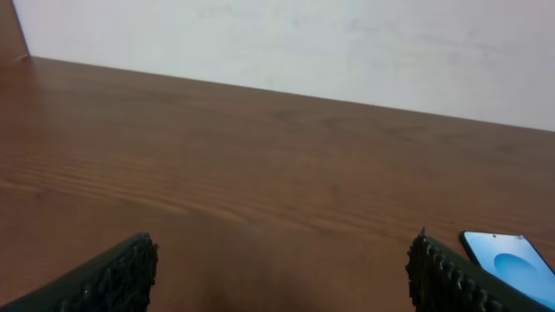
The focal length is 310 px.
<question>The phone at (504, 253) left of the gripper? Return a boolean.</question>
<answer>false</answer>
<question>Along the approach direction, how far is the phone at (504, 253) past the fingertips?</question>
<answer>16 cm</answer>
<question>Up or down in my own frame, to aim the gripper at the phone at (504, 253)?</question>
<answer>down</answer>
